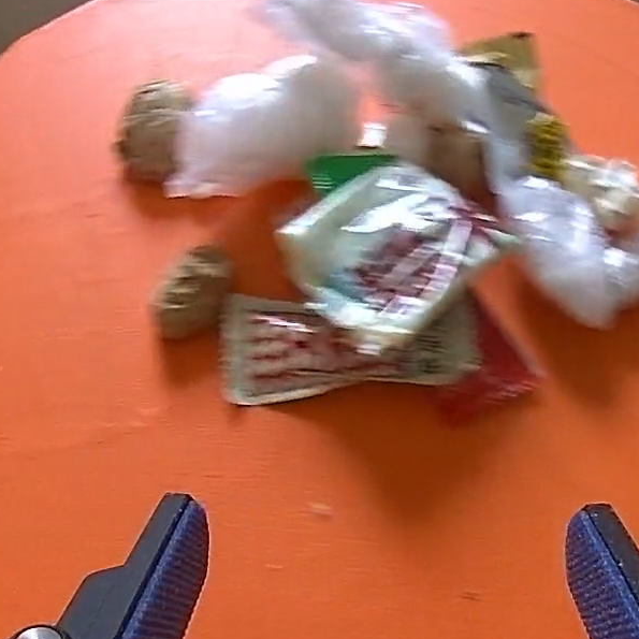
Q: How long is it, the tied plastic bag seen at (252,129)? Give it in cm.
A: 8.1
